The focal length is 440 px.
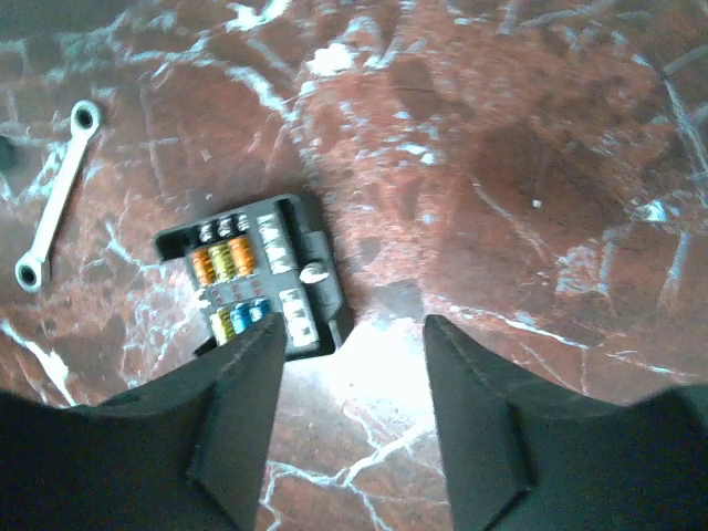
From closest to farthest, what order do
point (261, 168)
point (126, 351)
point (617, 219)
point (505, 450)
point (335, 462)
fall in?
point (505, 450)
point (617, 219)
point (261, 168)
point (335, 462)
point (126, 351)

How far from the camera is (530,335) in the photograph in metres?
0.224

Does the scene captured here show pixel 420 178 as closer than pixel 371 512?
Yes

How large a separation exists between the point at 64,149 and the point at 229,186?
0.117 meters

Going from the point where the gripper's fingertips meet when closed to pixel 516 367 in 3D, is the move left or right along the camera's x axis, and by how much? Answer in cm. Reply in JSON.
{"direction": "right", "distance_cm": 4.1}

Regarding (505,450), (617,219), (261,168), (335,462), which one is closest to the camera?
(505,450)

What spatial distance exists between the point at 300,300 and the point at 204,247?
0.193 ft

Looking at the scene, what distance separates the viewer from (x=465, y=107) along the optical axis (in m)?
0.208

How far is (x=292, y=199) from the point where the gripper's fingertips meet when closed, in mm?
81

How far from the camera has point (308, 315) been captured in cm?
22.6

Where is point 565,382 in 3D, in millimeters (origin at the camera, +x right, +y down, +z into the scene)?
(109, 59, 225)

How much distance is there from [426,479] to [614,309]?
0.471 feet

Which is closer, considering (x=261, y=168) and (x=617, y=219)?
(x=617, y=219)

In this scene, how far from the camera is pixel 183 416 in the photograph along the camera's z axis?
6.3 cm

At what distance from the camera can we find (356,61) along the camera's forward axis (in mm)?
215

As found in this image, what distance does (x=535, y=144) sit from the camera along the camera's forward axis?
204mm

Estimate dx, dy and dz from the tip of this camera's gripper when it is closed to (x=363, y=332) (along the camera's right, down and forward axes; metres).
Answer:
(0.009, 0.018, 0.098)

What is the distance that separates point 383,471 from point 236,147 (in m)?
0.210

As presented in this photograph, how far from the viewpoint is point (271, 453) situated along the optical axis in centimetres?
28.3

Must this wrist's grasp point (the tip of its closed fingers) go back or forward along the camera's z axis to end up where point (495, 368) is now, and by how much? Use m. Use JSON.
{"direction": "back", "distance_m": 0.055}

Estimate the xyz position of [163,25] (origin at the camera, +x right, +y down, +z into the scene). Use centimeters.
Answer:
(-10.7, -13.4, 23.6)

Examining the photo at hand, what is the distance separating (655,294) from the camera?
205mm

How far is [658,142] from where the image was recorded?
191 mm

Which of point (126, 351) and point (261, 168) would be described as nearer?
point (261, 168)

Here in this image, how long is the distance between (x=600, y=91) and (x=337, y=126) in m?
0.123

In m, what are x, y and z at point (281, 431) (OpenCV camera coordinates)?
(-0.048, 0.104, 0.277)

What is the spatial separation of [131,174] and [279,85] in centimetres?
11.0
